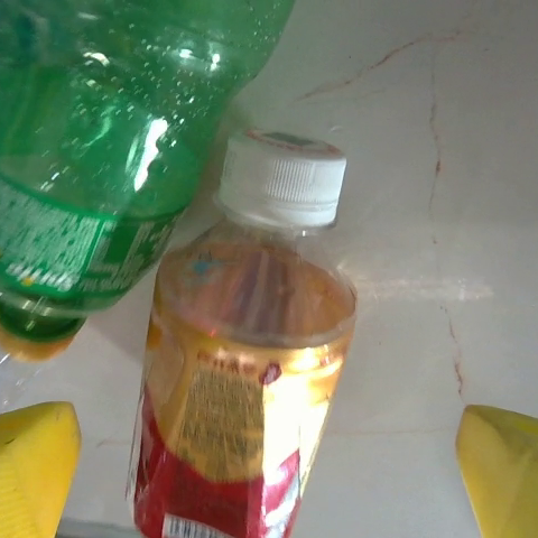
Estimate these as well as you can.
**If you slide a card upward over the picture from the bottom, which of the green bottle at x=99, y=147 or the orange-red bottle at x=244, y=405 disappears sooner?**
The orange-red bottle

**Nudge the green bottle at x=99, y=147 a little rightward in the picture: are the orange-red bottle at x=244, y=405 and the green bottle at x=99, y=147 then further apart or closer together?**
Closer together

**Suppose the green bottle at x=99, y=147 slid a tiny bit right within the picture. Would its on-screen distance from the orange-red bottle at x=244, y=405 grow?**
No

